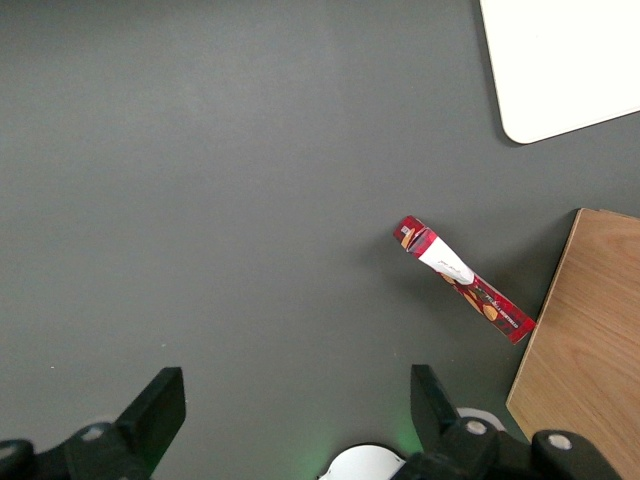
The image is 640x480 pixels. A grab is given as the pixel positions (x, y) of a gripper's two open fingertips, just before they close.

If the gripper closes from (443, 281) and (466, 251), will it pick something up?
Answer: Yes

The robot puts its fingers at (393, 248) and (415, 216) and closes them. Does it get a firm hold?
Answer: No

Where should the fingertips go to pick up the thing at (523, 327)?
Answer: [[455, 293], [480, 268]]

